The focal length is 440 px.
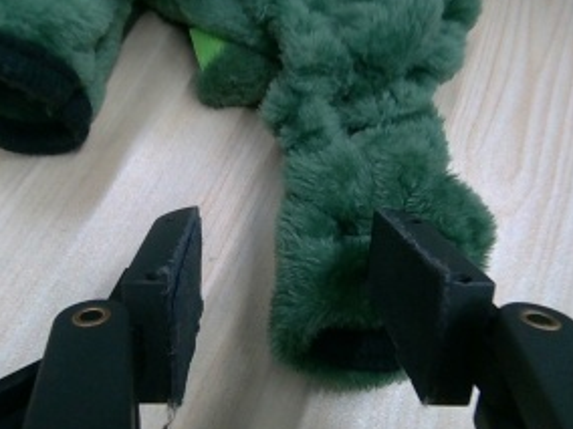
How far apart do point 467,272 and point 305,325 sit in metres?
0.04

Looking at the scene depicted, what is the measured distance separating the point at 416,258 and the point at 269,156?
0.07 meters

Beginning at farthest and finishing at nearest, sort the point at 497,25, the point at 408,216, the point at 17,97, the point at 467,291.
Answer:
the point at 497,25 > the point at 17,97 > the point at 408,216 > the point at 467,291

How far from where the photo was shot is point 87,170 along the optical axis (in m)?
0.13

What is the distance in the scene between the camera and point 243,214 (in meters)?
0.13

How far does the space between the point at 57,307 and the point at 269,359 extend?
0.193 feet

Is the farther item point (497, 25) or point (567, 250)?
point (497, 25)

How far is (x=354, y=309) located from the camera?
0.318ft

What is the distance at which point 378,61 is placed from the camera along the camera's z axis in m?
0.12

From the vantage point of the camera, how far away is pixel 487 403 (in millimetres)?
70

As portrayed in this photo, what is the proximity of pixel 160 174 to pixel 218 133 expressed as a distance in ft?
0.08

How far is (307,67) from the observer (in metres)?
0.13

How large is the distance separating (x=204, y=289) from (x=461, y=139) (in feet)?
0.34

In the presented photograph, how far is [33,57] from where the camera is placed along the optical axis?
0.322 ft

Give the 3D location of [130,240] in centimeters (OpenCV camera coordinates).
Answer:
(-4.5, 0.8, 12.3)

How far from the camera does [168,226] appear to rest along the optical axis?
88 mm

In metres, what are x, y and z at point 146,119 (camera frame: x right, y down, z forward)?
(-0.046, -0.031, 0.140)

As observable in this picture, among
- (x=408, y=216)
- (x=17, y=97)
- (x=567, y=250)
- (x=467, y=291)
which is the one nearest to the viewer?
(x=467, y=291)

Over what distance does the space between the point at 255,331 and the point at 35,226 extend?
0.07m

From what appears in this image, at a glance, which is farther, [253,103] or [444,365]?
[253,103]

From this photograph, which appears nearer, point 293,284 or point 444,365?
point 444,365

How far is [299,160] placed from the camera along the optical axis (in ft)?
0.36

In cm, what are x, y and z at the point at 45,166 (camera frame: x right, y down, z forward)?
(-7.4, -1.5, 12.8)
